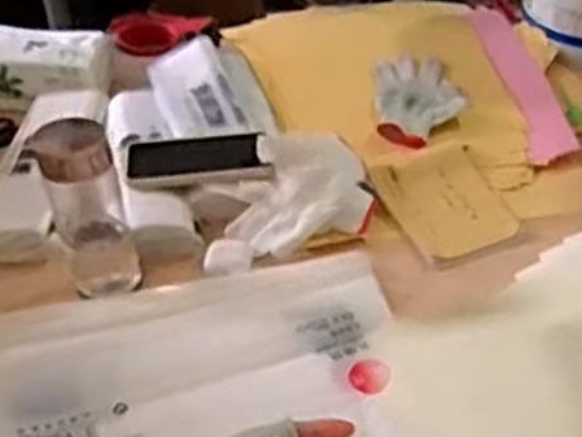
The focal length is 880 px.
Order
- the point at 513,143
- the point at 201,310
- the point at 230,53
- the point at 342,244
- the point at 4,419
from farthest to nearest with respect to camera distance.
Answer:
the point at 230,53, the point at 513,143, the point at 342,244, the point at 201,310, the point at 4,419

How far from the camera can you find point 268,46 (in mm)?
1342

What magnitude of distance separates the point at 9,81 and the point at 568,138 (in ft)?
2.349

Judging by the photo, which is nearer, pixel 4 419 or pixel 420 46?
pixel 4 419

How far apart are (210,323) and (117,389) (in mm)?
107

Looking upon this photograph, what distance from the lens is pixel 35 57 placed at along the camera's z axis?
1211 millimetres

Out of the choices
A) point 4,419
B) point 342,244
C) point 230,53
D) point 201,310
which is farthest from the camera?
point 230,53

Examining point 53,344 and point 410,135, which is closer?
point 53,344

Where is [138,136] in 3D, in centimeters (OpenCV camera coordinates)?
(-17.6, -9.6, 112.4)

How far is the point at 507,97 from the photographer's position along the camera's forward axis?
118.9cm

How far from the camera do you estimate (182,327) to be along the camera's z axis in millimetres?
887

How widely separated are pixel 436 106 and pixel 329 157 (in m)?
0.212

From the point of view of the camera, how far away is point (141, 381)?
0.843 metres

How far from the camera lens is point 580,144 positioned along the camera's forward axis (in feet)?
3.698

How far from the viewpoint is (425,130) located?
3.710ft

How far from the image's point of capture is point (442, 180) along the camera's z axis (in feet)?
3.499

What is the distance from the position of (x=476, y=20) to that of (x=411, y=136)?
342mm

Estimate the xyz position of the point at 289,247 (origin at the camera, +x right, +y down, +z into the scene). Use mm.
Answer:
(1, 32, 998)

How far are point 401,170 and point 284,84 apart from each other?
0.898ft

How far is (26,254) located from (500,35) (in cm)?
74.5

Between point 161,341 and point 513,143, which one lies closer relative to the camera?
point 161,341

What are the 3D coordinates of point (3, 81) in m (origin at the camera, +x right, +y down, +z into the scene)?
(-0.350, -0.169, 1.214)

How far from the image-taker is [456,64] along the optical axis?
1252 mm
